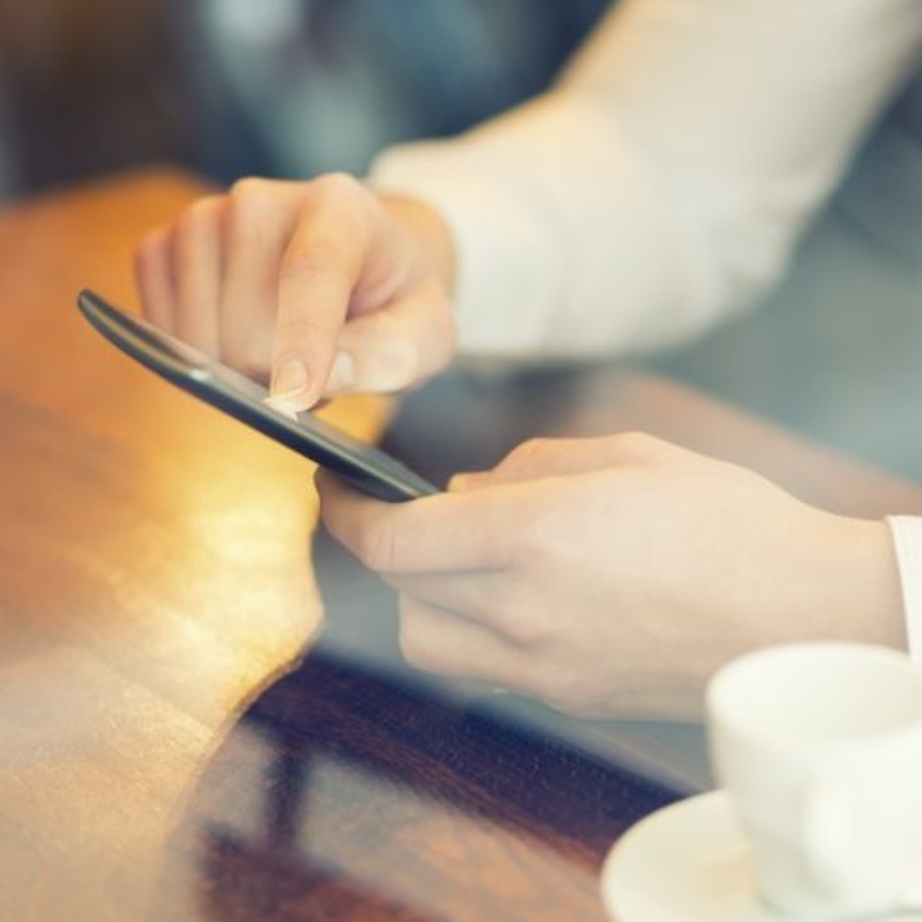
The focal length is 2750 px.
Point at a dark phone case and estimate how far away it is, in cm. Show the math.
Position in the image: (254, 406)
Endpoints: (79, 303), (429, 494)
Apparent size = sqrt((429 - 79)^2 + (494 - 303)^2) = 399 px
Real size: about 11.0 cm
Distance = focal length * real size / apparent size = 2750 * 11.0 / 399 = 75.8 cm
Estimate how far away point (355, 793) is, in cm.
73.9
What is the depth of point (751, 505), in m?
0.76
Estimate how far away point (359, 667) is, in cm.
80.7
